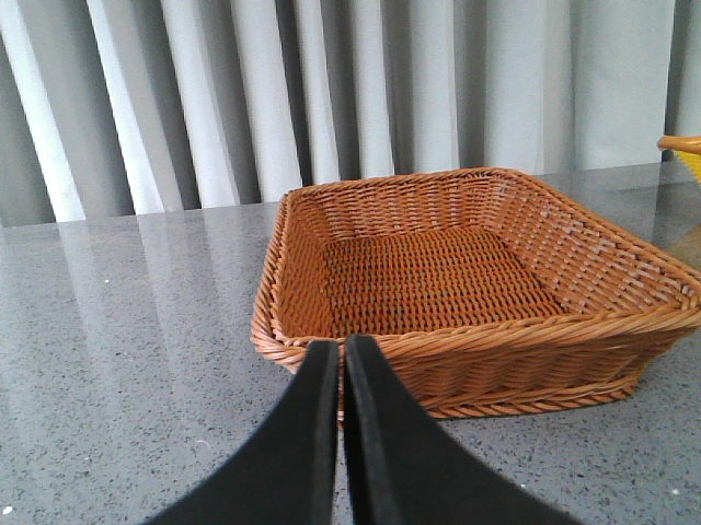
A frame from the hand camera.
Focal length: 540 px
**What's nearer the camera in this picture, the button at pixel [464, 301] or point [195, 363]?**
Button not visible

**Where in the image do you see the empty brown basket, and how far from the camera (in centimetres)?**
[613, 317], 25.4 cm

